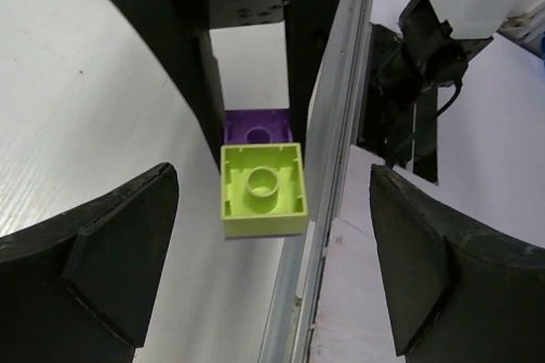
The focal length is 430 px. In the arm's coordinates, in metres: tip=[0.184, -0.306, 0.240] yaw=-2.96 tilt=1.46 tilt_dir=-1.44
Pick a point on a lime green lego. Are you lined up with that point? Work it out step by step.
Lime green lego: pixel (263, 178)
Where the gripper would land if lowered vertically: (250, 196)
Gap right in the picture ≈ 0.006 m
Gap up in the picture ≈ 0.010 m
Picture right, in the arm's axes = (cos(yaw), sin(yaw)) = (cos(-2.96), sin(-2.96)) = (-0.984, -0.181)
Picture up, in the arm's axes = (-sin(yaw), cos(yaw)) = (0.181, -0.984)
Move = gap right · picture right + gap up · picture up = 0.006 · (-0.984, -0.181) + 0.010 · (0.181, -0.984) = (-0.004, -0.011) m
Target = tip + move = (0.184, -0.306) + (-0.004, -0.011) = (0.180, -0.317) m
Length of the move = √((-0.004)² + (-0.011)²) = 0.012 m
Lined up (within 0.02 m)? 0.012 < 0.02, so yes
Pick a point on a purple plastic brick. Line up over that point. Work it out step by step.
Purple plastic brick: pixel (248, 126)
Where the gripper would land if lowered vertically: (250, 196)
Gap right in the picture ≈ 0.003 m
Gap up in the picture ≈ 0.044 m
Picture right, in the arm's axes = (cos(yaw), sin(yaw)) = (cos(-2.96), sin(-2.96)) = (-0.984, -0.181)
Picture up, in the arm's axes = (-sin(yaw), cos(yaw)) = (0.181, -0.984)
Move = gap right · picture right + gap up · picture up = 0.003 · (-0.984, -0.181) + 0.044 · (0.181, -0.984) = (0.005, -0.044) m
Target = tip + move = (0.184, -0.306) + (0.005, -0.044) = (0.189, -0.350) m
Length of the move = √(0.005² + (-0.044)²) = 0.044 m
Lined up already (within 0.02 m)? 0.044 ≥ 0.02, so no
